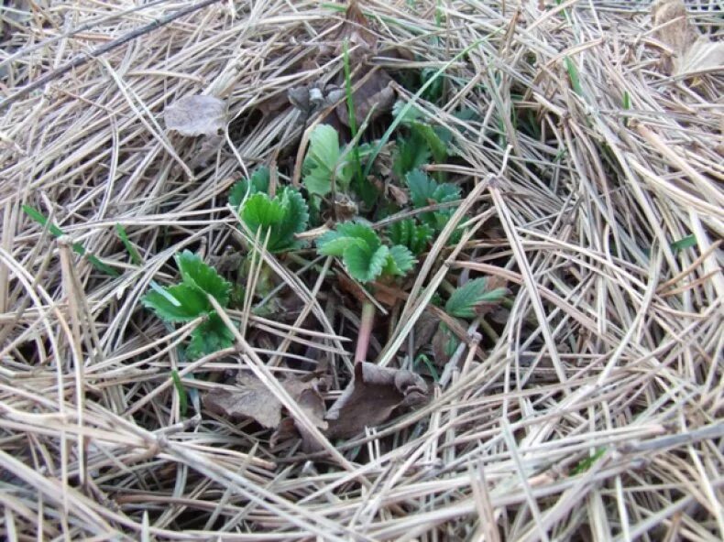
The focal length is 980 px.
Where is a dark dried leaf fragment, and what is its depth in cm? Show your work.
Location: (373, 398)
Edge pixels: (326, 431), (419, 375)
Apparent span = √((419 - 326)² + (431 - 375)²) = 109 px
Real span ≈ 4.4 cm
Distance from the camera = focal length × real span / apparent span = 980 × 4.4 / 109 = 39.6 cm
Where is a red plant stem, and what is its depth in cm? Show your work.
Location: (365, 330)
Edge pixels: (358, 363), (369, 301)
Apparent span = √((369 - 358)² + (363 - 301)²) = 63 px
Real span ≈ 2.7 cm
Distance from the camera = focal length × real span / apparent span = 980 × 2.7 / 63 = 42.0 cm
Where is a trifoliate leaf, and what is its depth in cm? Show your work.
Location: (324, 162)
Edge pixels: (323, 124), (325, 195)
Apparent span = √((325 - 323)² + (195 - 124)²) = 71 px
Real span ≈ 3.3 cm
Distance from the camera = focal length × real span / apparent span = 980 × 3.3 / 71 = 45.5 cm
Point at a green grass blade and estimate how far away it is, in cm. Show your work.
Location: (352, 109)
Edge pixels: (345, 39), (359, 180)
Apparent span = √((359 - 345)² + (180 - 39)²) = 142 px
Real span ≈ 6.7 cm
Distance from the camera = focal length × real span / apparent span = 980 × 6.7 / 142 = 46.2 cm
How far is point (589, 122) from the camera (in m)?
0.461
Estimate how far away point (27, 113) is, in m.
0.493
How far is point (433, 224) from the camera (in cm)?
45.6
